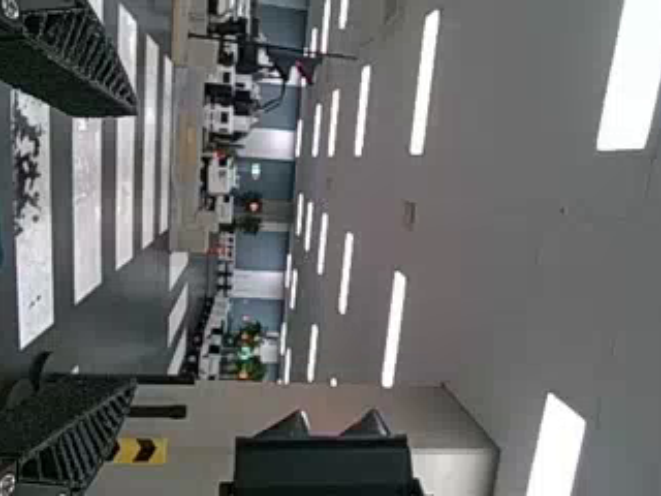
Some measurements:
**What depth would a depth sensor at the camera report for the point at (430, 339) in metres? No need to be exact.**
3.8

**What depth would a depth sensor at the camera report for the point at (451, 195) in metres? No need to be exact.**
3.6

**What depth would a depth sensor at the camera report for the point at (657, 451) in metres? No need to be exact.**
1.7

